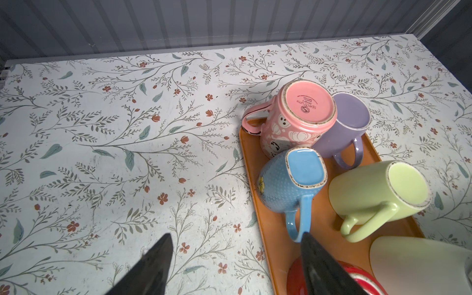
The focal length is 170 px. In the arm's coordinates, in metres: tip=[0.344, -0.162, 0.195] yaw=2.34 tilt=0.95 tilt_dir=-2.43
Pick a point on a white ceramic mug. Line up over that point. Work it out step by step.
White ceramic mug: at (419, 263)
Where the gripper would land: (225, 241)
Offset right in the image ≈ 0.226 m
Offset up in the image ≈ -0.024 m
Image right, in the arm's axes = (cos(yaw), sin(yaw)) = (cos(2.34), sin(2.34)) = (-0.696, 0.718)
Image up, in the arm's axes = (-sin(yaw), cos(yaw)) = (-0.718, -0.696)
Move = offset right × image right + offset up × image up = 0.226 × (-0.696, 0.718) + (-0.024) × (-0.718, -0.696) = (-0.140, 0.179) m
Target = tip + move = (0.344, -0.162) + (-0.140, 0.179) = (0.204, 0.017) m
Length of the move = √((-0.140)² + 0.179²) = 0.227 m
Lined up before moving (within 0.02 m)? 0.227 ≥ 0.02, so no
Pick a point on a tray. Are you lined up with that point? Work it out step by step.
Tray: at (323, 225)
Where the gripper would land: (225, 241)
Offset right in the image ≈ 0.162 m
Offset up in the image ≈ 0.020 m
Image right, in the arm's axes = (cos(yaw), sin(yaw)) = (cos(2.34), sin(2.34)) = (-0.696, 0.718)
Image up, in the arm's axes = (-sin(yaw), cos(yaw)) = (-0.718, -0.696)
Move = offset right × image right + offset up × image up = 0.162 × (-0.696, 0.718) + 0.020 × (-0.718, -0.696) = (-0.127, 0.102) m
Target = tip + move = (0.344, -0.162) + (-0.127, 0.102) = (0.217, -0.060) m
Length of the move = √((-0.127)² + 0.102²) = 0.163 m
Lined up (within 0.02 m)? 0.163 ≥ 0.02, so no
